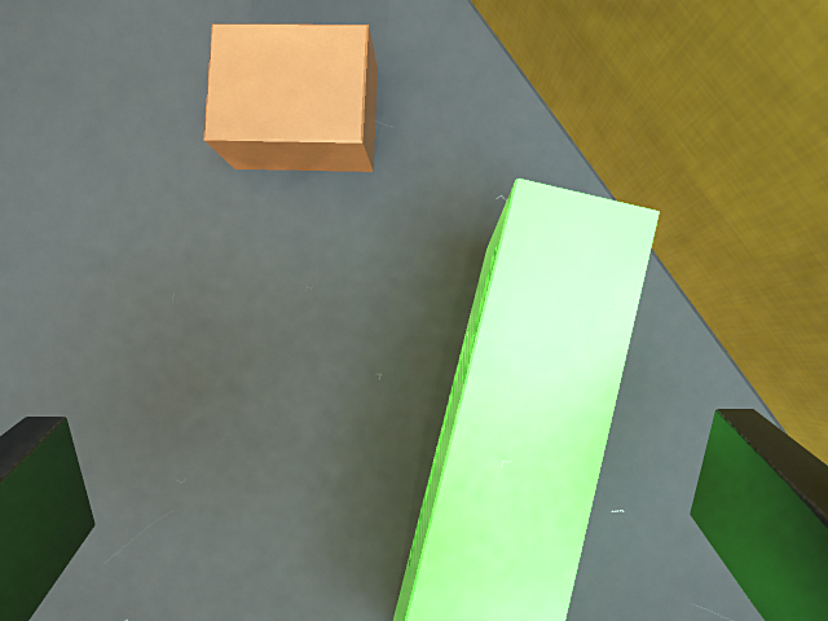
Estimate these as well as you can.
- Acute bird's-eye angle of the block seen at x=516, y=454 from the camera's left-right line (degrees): 75 deg
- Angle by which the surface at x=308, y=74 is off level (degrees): 0 deg
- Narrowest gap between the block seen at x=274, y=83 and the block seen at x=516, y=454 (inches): 2 inches
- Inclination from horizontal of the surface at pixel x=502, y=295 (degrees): 0 deg
